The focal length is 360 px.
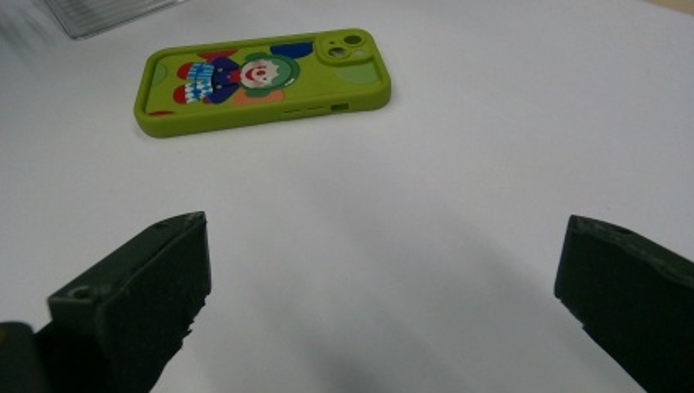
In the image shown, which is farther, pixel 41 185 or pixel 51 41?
pixel 51 41

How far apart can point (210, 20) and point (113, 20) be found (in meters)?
0.079

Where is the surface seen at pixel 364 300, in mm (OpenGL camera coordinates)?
(7, -42, -145)

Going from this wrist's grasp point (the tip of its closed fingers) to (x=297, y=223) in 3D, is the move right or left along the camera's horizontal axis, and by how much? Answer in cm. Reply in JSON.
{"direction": "left", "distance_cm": 3.2}

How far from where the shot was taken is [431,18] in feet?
0.929

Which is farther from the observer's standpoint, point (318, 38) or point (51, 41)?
point (51, 41)

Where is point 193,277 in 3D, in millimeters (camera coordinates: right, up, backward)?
(-35, -18, -80)

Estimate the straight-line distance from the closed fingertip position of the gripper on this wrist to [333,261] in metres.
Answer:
0.051

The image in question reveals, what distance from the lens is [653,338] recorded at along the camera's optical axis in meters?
0.067

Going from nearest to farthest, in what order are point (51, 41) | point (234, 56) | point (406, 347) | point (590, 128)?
point (406, 347) → point (590, 128) → point (234, 56) → point (51, 41)

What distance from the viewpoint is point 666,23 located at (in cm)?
26.9

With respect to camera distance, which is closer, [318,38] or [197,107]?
[197,107]

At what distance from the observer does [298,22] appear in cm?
28.3

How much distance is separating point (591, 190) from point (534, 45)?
5.32 inches

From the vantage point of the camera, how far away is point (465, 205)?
0.565ft

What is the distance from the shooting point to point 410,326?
138 millimetres

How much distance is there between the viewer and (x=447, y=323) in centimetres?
13.9

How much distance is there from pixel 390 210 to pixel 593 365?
0.321 feet

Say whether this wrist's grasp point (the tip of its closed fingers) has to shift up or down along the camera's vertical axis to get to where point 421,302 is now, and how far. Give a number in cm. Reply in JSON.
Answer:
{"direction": "down", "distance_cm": 3.6}

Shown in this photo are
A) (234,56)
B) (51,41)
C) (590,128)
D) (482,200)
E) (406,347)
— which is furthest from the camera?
(51,41)

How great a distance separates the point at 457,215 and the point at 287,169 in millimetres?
90

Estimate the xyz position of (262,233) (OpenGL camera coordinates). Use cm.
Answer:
(-3.9, -1.7, -16.6)

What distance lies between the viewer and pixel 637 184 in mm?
177

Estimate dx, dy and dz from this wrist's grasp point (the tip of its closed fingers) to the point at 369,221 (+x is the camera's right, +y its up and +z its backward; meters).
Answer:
(0.002, -0.005, -0.056)

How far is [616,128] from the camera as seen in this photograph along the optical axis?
202mm

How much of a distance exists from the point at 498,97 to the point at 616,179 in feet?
0.262

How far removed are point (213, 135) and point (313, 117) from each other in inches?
2.33
